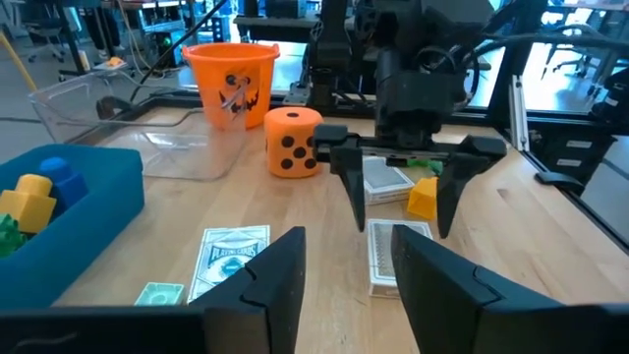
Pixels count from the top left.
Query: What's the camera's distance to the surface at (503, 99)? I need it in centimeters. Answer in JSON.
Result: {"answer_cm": 61.7}
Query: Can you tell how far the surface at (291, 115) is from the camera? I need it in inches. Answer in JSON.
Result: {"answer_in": 17.6}
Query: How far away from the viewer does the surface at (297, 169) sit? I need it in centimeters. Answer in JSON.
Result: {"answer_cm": 44.0}
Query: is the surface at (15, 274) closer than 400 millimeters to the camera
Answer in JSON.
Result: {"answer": true}
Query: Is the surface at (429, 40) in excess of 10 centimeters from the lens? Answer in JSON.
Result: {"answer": true}
